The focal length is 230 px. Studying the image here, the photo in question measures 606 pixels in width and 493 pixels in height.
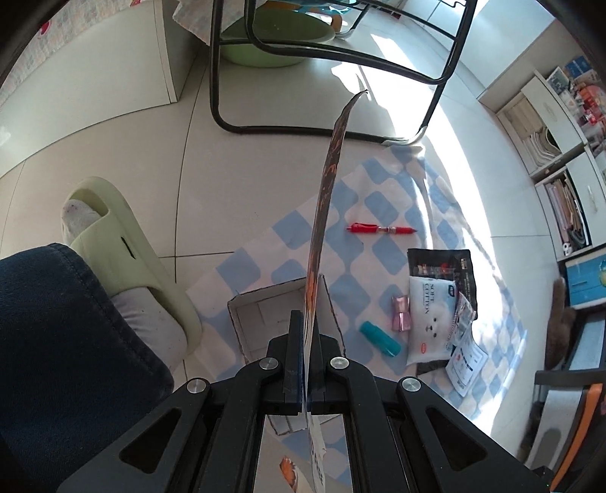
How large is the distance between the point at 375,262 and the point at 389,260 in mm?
26

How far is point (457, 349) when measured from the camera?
1.022ft

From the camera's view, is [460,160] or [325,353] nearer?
[325,353]

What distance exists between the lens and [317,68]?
0.446 meters

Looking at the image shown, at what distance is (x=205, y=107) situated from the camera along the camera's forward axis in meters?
0.394

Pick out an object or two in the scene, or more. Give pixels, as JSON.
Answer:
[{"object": "box", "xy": [258, 315]}, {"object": "card", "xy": [326, 197]}]

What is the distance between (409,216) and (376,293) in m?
0.145

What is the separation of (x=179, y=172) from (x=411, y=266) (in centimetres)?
42.1

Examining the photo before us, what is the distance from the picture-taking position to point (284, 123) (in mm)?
389

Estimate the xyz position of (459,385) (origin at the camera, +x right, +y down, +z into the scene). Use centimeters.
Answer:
(27.8, 22.7, 29.6)

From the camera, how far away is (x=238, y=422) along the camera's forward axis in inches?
1.98

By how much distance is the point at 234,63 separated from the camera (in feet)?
1.446

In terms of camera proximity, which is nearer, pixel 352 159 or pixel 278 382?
pixel 278 382

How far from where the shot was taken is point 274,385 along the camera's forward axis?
0.073 m

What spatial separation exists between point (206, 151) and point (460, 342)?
0.559 m

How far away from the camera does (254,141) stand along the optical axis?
0.374 m

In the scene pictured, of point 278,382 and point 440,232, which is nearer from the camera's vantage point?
point 278,382

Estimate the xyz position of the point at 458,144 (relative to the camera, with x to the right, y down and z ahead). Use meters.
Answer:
(0.372, -0.267, 0.416)
